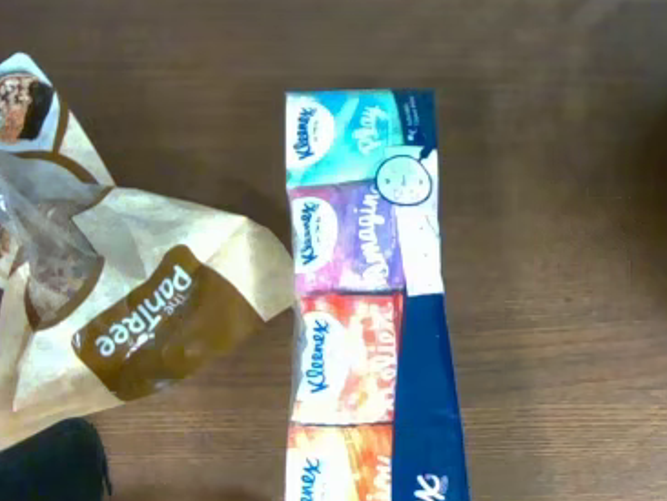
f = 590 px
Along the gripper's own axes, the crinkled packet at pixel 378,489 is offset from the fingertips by 15 mm to the left, 114 mm down and 92 mm forward.
